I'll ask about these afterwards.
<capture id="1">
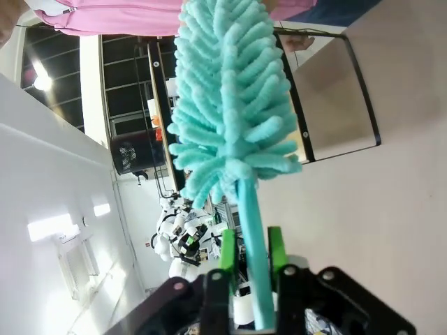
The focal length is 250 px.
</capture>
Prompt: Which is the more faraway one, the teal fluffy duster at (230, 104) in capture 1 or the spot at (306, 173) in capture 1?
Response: Comparing how far the teal fluffy duster at (230, 104) in capture 1 and the spot at (306, 173) in capture 1 are from the camera, the farther is the spot at (306, 173) in capture 1.

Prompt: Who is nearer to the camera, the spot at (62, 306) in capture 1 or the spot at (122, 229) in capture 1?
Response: Between the spot at (62, 306) in capture 1 and the spot at (122, 229) in capture 1, the one that comes first in depth is the spot at (62, 306) in capture 1.

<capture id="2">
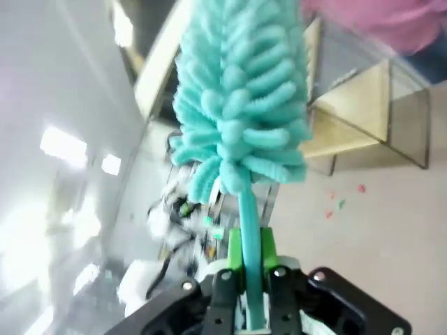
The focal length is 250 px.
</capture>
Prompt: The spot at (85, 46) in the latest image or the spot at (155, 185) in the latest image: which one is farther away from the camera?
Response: Of the spot at (85, 46) in the latest image and the spot at (155, 185) in the latest image, the more remote from the camera is the spot at (155, 185) in the latest image.

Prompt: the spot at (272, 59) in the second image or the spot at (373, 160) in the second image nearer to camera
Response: Of the spot at (272, 59) in the second image and the spot at (373, 160) in the second image, the shallower in depth is the spot at (272, 59) in the second image.

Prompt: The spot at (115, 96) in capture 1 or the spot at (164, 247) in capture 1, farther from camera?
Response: Of the spot at (115, 96) in capture 1 and the spot at (164, 247) in capture 1, the one sitting further away is the spot at (115, 96) in capture 1.

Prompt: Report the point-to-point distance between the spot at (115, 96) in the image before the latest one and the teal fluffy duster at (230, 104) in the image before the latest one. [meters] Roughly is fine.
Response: In the real scene, the spot at (115, 96) in the image before the latest one and the teal fluffy duster at (230, 104) in the image before the latest one are separated by 5.9 metres, point to point.

